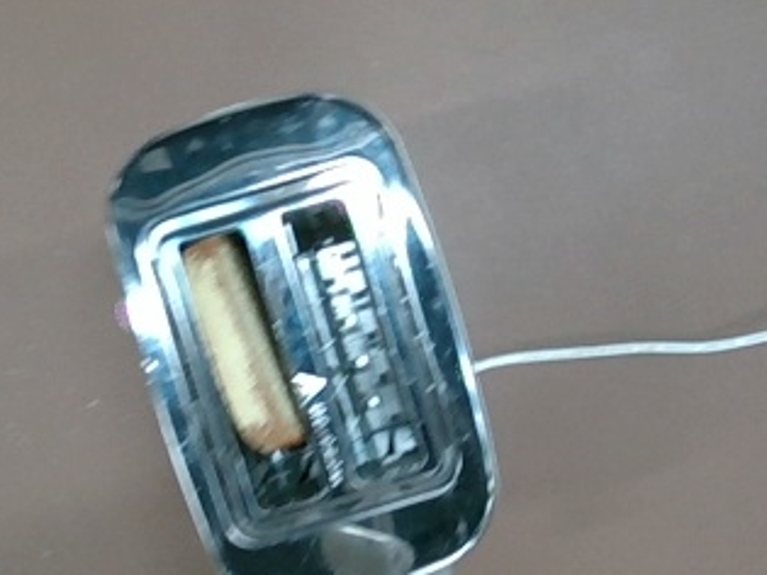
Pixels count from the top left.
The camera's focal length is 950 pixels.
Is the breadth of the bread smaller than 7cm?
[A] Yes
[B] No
A
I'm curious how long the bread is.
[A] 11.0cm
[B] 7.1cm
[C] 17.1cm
A
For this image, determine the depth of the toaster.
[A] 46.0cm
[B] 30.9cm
A
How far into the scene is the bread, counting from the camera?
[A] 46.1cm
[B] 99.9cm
A
